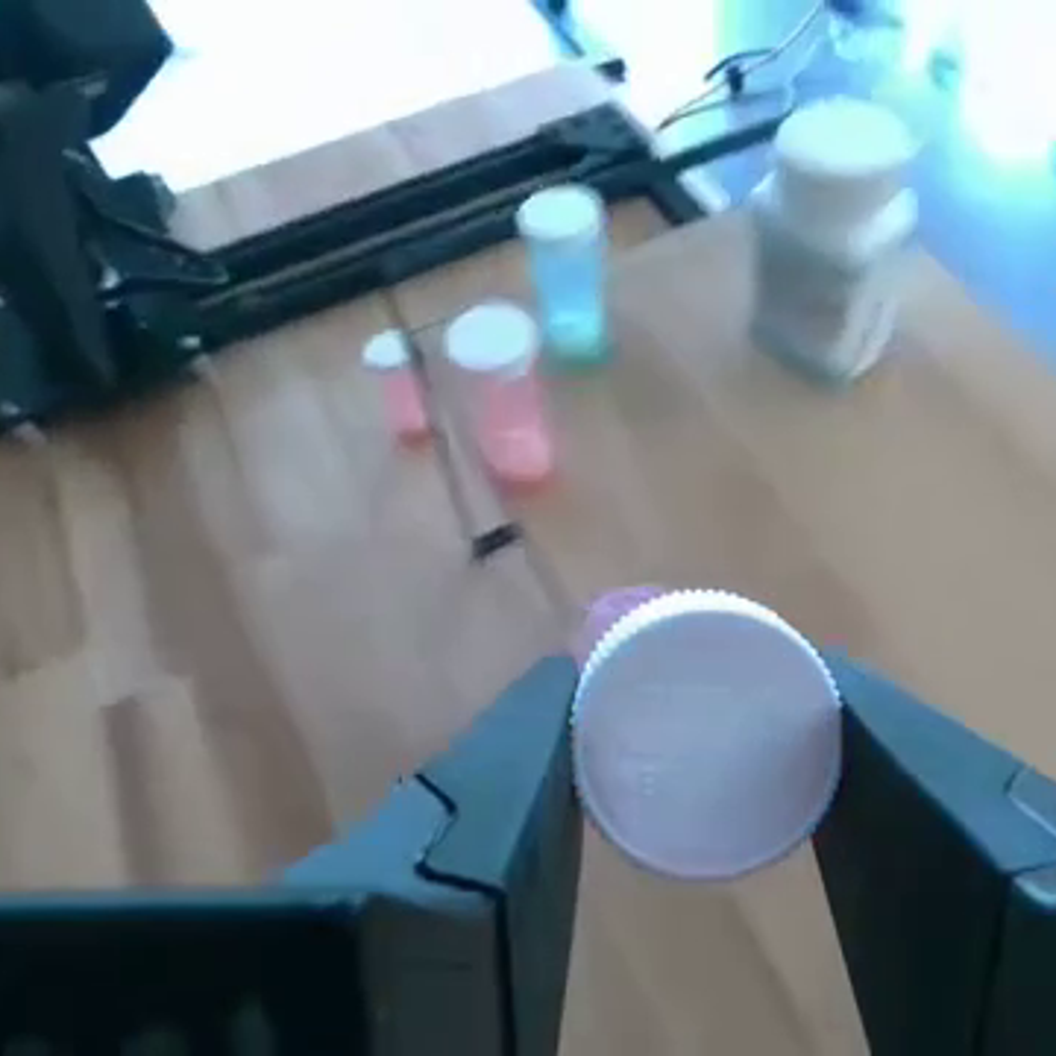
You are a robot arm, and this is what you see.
A robot reported the small white bottle at pixel (834, 203) as the less distant object compared with the pink bottle at pixel (385, 356). Was that report accurate?
Options: yes | no
Answer: yes
To help someone find the small white bottle at pixel (834, 203), should I tell them to look right of the pink bottle at pixel (385, 356) in the image?
Options: yes | no
Answer: yes
Relative to the small white bottle at pixel (834, 203), does the pink bottle at pixel (385, 356) belong to the foreground or the background of the shot?
Options: the background | the foreground
Answer: the background
Looking at a see-through print of this image from behind, is the small white bottle at pixel (834, 203) to the left or right of the pink bottle at pixel (385, 356)?
Options: left | right
Answer: left
